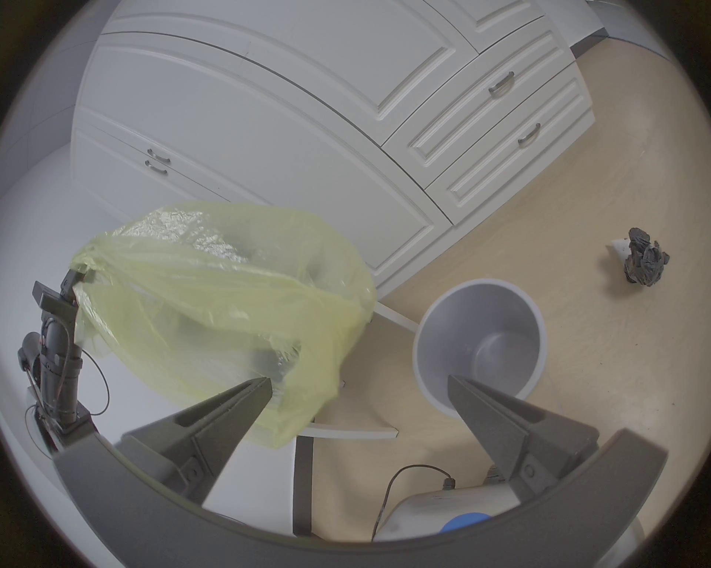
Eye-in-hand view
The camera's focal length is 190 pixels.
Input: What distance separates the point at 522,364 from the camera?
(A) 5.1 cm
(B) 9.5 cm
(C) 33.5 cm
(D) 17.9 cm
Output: C
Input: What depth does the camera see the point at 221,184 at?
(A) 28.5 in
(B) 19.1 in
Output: B
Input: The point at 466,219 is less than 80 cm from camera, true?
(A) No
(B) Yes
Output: B
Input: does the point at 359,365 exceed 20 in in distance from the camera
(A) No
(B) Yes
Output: B
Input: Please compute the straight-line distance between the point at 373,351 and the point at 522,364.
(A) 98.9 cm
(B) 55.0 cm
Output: B
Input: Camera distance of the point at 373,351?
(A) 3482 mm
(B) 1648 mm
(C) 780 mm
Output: C
